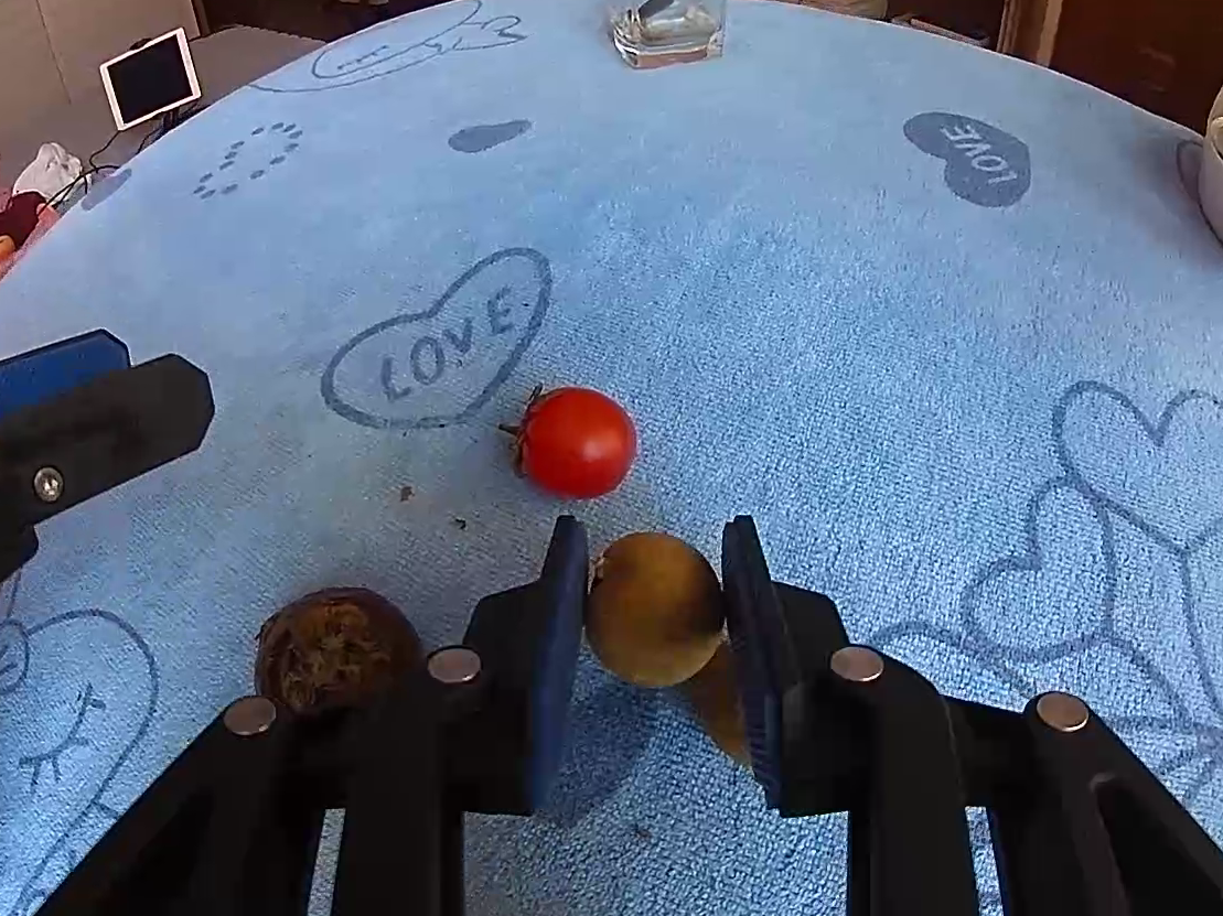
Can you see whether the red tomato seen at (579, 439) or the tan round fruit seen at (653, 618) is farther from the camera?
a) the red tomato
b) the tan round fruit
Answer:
a) the red tomato
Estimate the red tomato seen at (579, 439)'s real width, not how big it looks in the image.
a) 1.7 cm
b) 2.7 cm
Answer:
b) 2.7 cm
